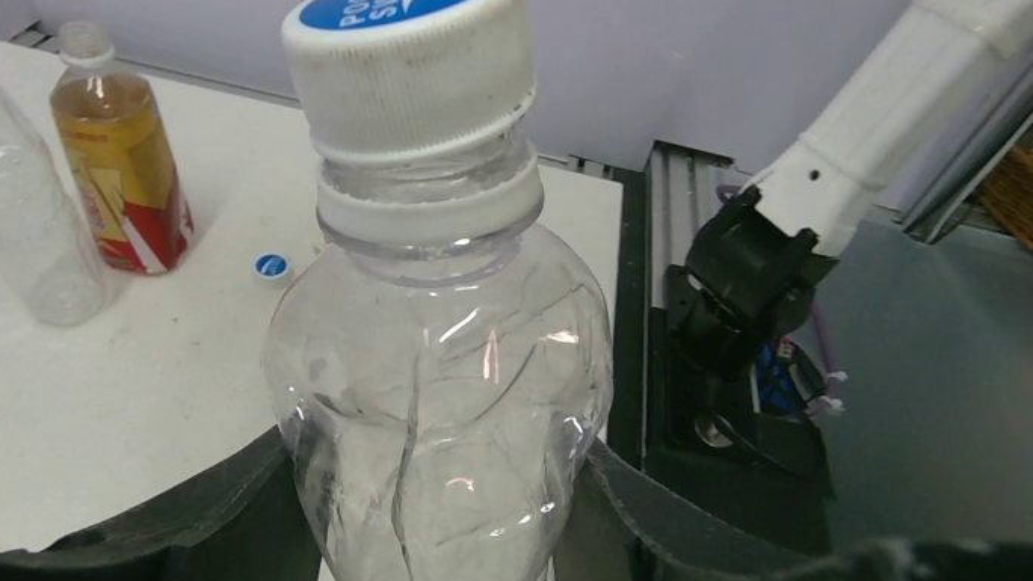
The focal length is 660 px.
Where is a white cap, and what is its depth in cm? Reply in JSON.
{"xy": [405, 43], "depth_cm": 6.7}
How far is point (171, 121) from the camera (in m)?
0.66
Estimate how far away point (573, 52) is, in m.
0.68
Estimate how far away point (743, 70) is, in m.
0.66
